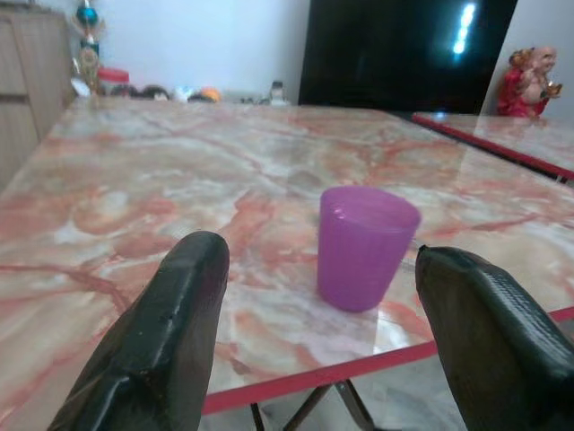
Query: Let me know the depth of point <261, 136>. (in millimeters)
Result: 727 mm
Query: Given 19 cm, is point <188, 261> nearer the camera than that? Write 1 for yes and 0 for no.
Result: 1
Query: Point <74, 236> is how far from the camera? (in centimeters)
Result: 34 cm
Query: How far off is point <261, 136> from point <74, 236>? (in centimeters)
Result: 45 cm
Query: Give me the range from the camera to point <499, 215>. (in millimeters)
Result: 497 mm
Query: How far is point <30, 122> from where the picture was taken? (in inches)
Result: 34 in
